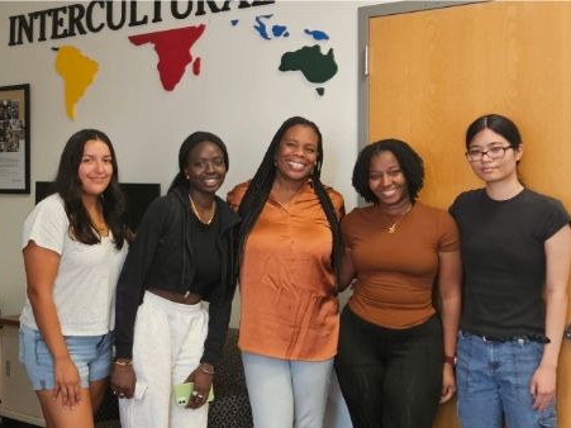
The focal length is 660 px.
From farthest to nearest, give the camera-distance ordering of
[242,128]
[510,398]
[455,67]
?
[242,128] > [455,67] > [510,398]

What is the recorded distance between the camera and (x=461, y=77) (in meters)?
2.30

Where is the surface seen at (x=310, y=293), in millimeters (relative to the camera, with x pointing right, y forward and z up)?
(81, 2124, -253)

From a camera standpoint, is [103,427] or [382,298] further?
[103,427]

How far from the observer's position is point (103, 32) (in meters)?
3.31

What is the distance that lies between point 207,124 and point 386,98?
89 centimetres

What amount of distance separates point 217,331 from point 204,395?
0.65 ft

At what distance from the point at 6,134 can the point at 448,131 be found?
2.51 m

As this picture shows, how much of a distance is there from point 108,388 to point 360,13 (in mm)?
1834

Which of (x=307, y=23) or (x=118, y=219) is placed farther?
(x=307, y=23)

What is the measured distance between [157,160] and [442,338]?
1.63 m

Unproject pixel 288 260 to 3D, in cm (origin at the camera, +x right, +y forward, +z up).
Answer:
(1, 211, -15)

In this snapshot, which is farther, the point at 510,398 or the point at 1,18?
the point at 1,18

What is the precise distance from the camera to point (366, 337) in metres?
2.10

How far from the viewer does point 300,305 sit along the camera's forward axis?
6.92 ft

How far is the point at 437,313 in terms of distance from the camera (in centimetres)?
232

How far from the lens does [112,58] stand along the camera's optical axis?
129 inches

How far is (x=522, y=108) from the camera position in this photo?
2.19 meters

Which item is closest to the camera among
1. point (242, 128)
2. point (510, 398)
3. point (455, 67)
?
point (510, 398)

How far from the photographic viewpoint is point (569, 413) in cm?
212

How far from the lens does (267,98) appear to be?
2.78m

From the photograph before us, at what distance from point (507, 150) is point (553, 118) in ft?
0.93

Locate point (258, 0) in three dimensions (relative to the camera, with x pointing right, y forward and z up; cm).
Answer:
(-11, 281, 90)
